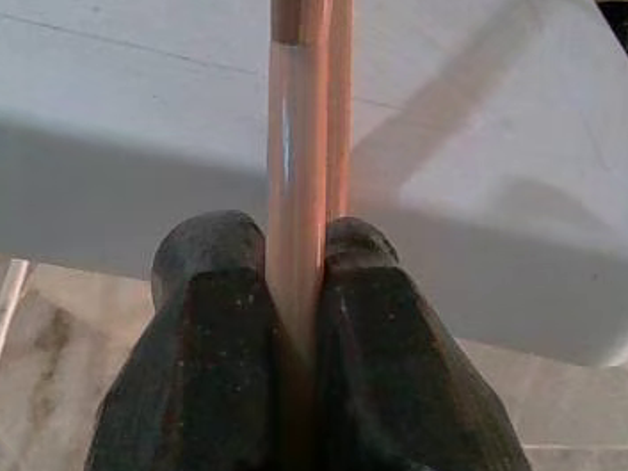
<question>how far pixel 308,22 from pixel 376,2
(A) 141 mm
(B) 80 mm</question>
<answer>A</answer>
<question>What distance separates pixel 376,2 from the camera?
(A) 464 mm
(B) 213 mm
(C) 1011 mm</question>
<answer>B</answer>
<question>Pixel 365,192 and pixel 308,22: which is further from the camera?
(A) pixel 365,192
(B) pixel 308,22</question>
<answer>A</answer>
<question>Depth-wise, which is further back, pixel 353,246 or pixel 491,221?
(A) pixel 353,246
(B) pixel 491,221</question>
<answer>B</answer>
